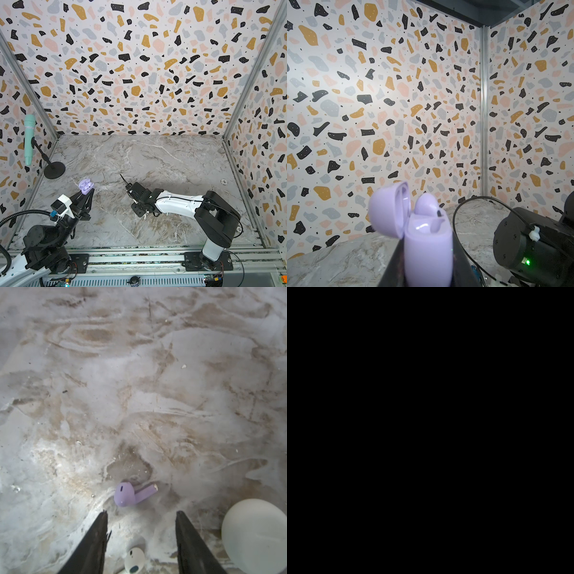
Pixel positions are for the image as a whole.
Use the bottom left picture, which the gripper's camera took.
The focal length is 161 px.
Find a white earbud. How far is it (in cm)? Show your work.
Position in the image: (134, 558)
Edge pixels: (124, 560), (145, 560)
Apparent size = 145 - 124 = 21 px
True size ~ 1.6 cm
Depth = focal length * true size / apparent size = 161 * 1.6 / 21 = 12.3 cm
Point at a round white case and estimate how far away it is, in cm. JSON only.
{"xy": [258, 535], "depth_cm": 11.0}
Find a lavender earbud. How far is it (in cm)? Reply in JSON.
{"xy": [130, 495], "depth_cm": 12.0}
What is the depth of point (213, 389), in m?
0.129
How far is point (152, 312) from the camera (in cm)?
12.7
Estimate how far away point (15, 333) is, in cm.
12.4
